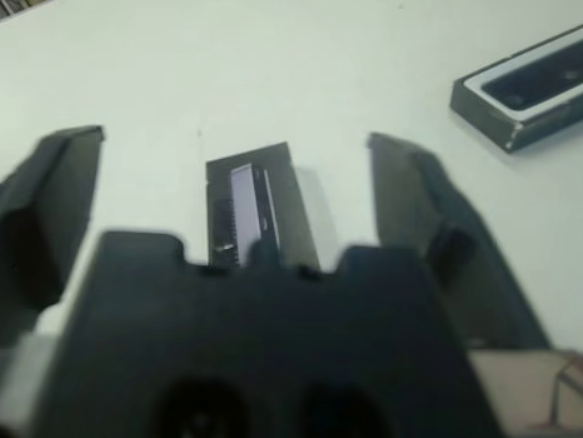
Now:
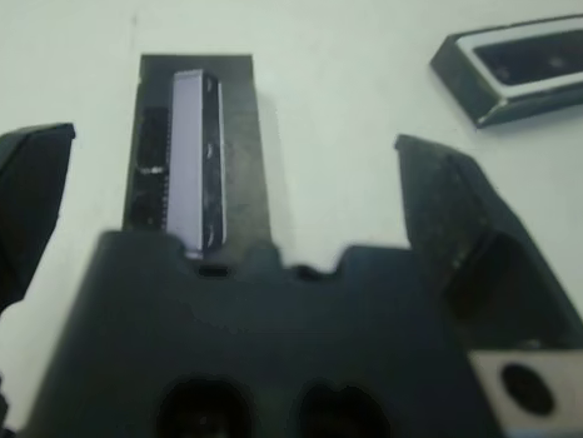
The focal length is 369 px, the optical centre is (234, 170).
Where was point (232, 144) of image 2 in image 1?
[281, 215]
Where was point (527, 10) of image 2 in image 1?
[540, 31]
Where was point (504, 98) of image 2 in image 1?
[519, 122]
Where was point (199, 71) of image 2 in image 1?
[248, 165]
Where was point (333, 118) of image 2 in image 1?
[369, 174]
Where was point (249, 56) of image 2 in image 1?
[285, 143]
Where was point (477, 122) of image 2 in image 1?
[505, 147]
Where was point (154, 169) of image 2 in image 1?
[226, 246]
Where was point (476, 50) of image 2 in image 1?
[484, 86]
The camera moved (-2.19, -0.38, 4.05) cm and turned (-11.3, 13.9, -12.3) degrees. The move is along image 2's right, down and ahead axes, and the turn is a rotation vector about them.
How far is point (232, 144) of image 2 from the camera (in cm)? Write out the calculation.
Match in image 1: (281, 215)
Lens distortion: small
With the camera's turn undone = (281, 215) rotated by (11.3, -13.9, 12.3) degrees = (189, 141)
Shift in x = 189 - 232 = -43 px
Pixels from centre = 189 - 234 = -45 px
Depth = (focal length × move right - pixels from centre × move ahead) / shift = (369 × (-2.19) - (-45) × 4.05) / (-43) = (-808.11 - (-182.25)) / (-43) = -625.86 / (-43) = 14.6 cm
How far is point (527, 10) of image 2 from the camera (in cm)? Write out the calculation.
Match in image 1: (540, 31)
Lens distortion: small
With the camera's turn undone = (540, 31) rotated by (11.3, -13.9, 12.3) degrees = (454, 28)
Shift in x = 454 - 527 = -73 px
Pixels from centre = 454 - 234 = 220 px
Depth = (focal length × move right - pixels from centre × move ahead) / shift = (369 × (-2.19) - 220 × 4.05) / (-73) = (-808.11 - 891) / (-73) = -1699.11 / (-73) = 23.3 cm
